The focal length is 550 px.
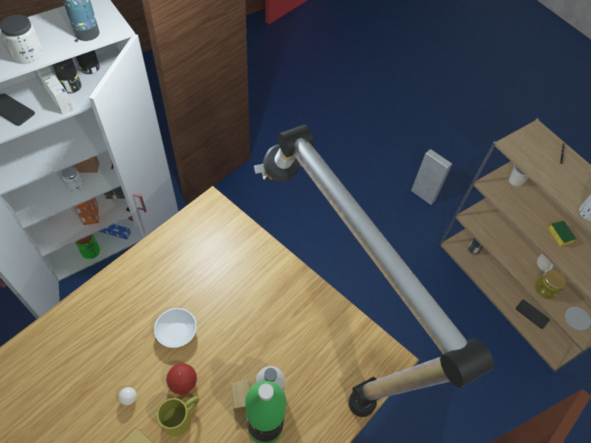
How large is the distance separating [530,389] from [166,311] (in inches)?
64.08

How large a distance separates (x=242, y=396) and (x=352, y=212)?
2.089 feet

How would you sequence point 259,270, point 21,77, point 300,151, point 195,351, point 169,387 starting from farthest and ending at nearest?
point 21,77 → point 259,270 → point 195,351 → point 169,387 → point 300,151

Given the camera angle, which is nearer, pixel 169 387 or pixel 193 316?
pixel 169 387

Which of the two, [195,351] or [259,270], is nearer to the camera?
[195,351]

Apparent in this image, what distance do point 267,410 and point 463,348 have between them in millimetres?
484

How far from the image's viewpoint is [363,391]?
1275 mm

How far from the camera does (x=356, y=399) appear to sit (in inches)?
52.03

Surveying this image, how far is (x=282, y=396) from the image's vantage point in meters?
1.153

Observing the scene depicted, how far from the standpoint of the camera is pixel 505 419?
7.259 ft

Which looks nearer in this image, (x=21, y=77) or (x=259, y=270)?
(x=259, y=270)

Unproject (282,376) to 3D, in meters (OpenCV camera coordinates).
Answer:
(-0.031, 0.373, 1.308)

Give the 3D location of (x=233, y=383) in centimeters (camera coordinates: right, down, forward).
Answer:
(-15.7, 40.9, 137.5)

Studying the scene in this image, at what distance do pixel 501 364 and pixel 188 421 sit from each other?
153.9 centimetres

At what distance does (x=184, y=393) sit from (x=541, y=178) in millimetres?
1417

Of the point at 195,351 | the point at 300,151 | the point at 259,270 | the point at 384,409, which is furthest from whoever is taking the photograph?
the point at 384,409

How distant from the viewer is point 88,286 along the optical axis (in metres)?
1.537

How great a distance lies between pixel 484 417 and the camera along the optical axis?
2211 millimetres

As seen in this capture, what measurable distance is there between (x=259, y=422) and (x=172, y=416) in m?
0.320

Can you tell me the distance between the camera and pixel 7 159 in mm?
1969

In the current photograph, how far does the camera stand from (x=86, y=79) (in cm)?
190.4

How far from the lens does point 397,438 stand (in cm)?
214.9

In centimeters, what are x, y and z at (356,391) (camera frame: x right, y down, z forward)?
(14.5, 40.4, 129.6)
